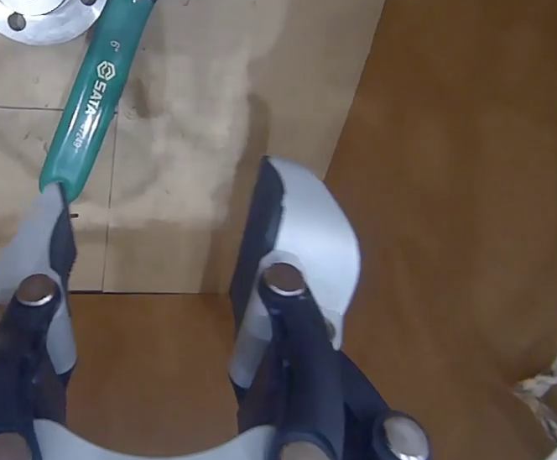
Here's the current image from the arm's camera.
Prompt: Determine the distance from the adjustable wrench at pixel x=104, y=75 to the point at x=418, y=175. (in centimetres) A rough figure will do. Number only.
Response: 13

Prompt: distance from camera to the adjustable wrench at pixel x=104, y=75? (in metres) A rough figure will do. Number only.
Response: 0.15

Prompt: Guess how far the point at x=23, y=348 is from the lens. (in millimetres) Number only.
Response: 65

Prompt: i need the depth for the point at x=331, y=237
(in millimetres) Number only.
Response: 104

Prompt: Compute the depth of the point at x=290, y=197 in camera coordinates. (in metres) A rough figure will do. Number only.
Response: 0.10

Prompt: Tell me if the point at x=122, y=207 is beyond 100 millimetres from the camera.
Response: Yep

